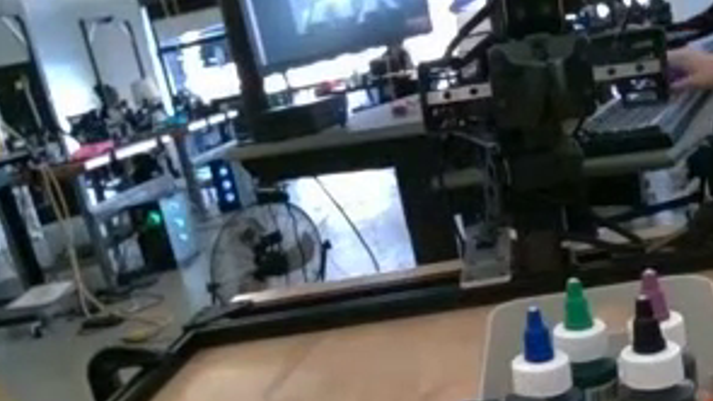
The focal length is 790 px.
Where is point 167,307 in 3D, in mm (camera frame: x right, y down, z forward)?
(-932, 543, 3962)

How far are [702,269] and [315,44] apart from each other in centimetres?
86.8

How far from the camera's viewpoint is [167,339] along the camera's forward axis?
81.0cm

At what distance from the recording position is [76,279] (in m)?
4.366

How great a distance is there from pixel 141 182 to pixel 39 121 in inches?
25.77

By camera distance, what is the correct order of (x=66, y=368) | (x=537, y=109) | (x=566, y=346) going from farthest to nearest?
(x=66, y=368) > (x=537, y=109) > (x=566, y=346)

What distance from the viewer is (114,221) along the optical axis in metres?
4.690

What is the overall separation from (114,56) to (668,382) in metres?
5.087

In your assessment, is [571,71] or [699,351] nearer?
[699,351]

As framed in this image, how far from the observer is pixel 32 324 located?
429.7cm

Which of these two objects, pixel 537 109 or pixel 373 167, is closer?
pixel 537 109

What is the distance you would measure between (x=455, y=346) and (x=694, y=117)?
23.34 inches

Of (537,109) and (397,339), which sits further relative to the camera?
(397,339)

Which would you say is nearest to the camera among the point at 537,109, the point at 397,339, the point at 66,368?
the point at 537,109

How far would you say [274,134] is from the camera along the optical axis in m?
1.372

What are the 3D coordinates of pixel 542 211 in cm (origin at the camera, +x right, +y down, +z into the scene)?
(18.0, 1.1, 74.6)

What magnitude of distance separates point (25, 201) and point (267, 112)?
3673 millimetres

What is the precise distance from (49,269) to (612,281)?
444.0 cm

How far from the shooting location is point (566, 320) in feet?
1.293

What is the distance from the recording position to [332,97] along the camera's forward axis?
1.364m

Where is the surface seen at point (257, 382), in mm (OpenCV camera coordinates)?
(-87, 163, 693)

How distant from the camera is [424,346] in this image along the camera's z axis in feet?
2.231

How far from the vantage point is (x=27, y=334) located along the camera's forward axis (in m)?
4.163
